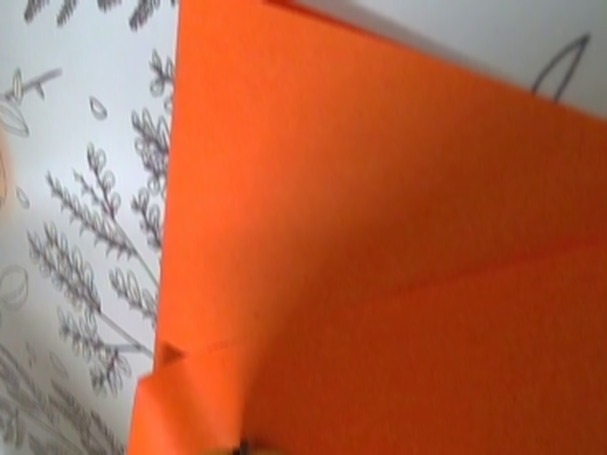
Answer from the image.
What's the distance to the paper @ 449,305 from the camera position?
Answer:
Around 0.062 meters.
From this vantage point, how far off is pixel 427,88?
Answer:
It's 0.057 meters away.
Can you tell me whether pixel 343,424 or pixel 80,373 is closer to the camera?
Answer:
Should be pixel 343,424.
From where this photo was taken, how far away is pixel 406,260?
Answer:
It's about 0.064 meters away.
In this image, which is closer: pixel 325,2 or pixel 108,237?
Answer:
Pixel 325,2 is the nearer one.
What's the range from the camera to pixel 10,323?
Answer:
Depth: 0.146 meters.
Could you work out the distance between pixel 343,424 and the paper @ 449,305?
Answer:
Roughly 0.023 meters in a straight line.
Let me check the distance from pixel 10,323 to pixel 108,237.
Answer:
It comes to 0.060 meters.
